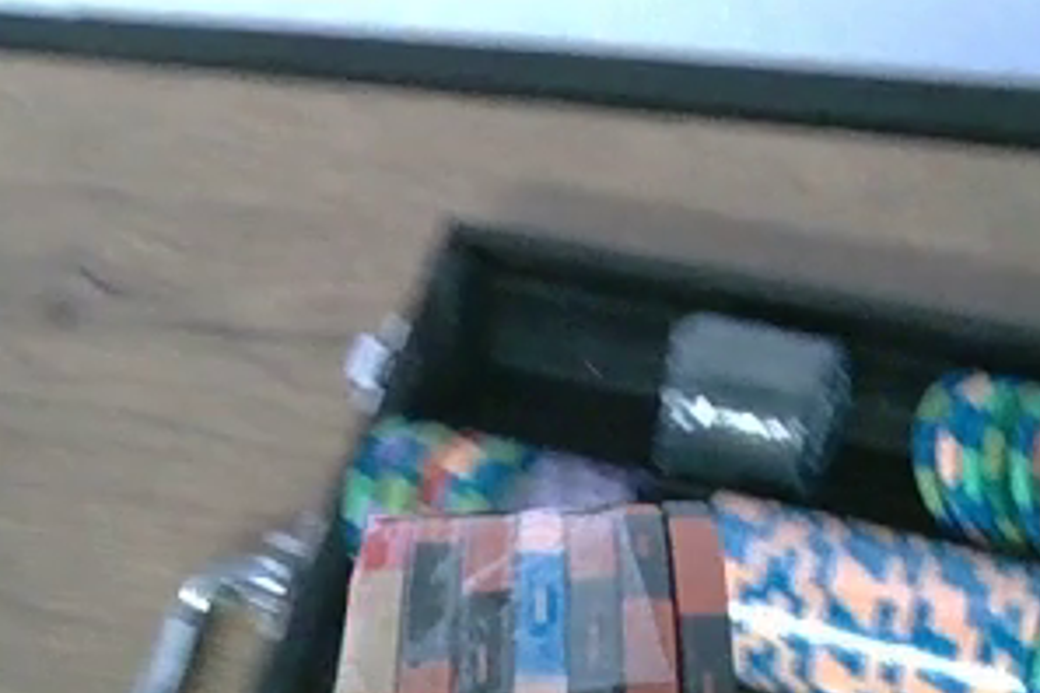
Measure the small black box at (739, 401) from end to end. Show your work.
Real span ≈ 4.6 cm
Edges: (660, 389), (846, 418)
Apparent span = √((846 - 660)² + (418 - 389)²) = 188 px
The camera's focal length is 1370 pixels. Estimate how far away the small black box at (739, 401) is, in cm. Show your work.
Depth = focal length × real span / apparent span = 1370 × 4.6 / 188 = 33.5 cm
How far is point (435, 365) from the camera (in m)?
0.343
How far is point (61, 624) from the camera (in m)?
0.361
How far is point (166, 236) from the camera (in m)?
0.419
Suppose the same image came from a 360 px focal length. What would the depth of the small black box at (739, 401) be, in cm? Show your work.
Depth = focal length × real span / apparent span = 360 × 4.6 / 188 = 8.8 cm
